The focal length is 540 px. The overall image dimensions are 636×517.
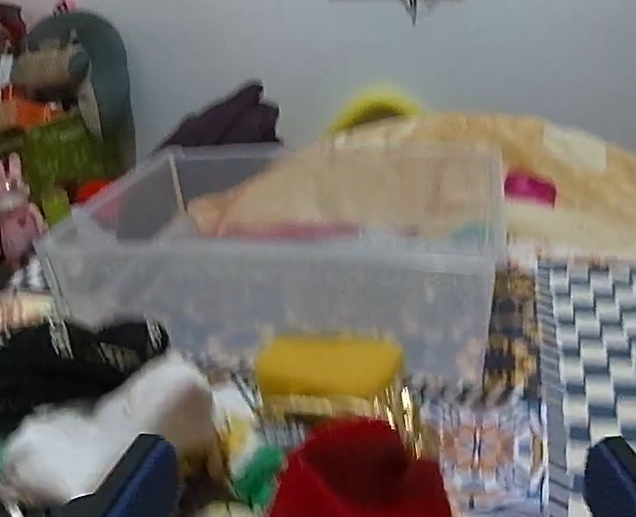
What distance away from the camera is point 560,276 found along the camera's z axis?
33.5 centimetres

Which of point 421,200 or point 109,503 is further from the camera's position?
point 421,200

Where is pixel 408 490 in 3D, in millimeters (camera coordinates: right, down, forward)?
(30, 80, 174)

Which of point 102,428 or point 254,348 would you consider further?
point 254,348

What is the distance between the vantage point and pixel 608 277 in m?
0.33

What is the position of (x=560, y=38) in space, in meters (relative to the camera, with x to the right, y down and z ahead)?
(0.701, -0.672, 1.407)

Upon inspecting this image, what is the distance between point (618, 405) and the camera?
22.7 cm

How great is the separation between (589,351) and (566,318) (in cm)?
3.3

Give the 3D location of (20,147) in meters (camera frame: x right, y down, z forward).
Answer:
(-0.948, -0.364, 1.515)

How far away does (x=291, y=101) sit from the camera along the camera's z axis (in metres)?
1.74

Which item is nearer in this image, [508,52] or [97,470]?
[97,470]

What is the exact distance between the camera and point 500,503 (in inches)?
7.62

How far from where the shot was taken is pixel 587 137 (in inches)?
33.97

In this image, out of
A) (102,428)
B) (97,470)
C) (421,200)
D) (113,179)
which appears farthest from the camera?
(113,179)

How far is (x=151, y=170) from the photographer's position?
0.39 m

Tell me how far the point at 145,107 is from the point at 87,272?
1.76 metres

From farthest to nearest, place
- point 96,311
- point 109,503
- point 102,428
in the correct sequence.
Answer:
point 96,311, point 102,428, point 109,503

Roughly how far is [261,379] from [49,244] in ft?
0.50

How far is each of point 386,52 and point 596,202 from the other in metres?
1.02

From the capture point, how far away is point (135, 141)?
194.7 cm

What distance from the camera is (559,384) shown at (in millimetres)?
247

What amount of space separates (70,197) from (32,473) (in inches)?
51.54

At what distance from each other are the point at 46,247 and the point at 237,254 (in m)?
0.12
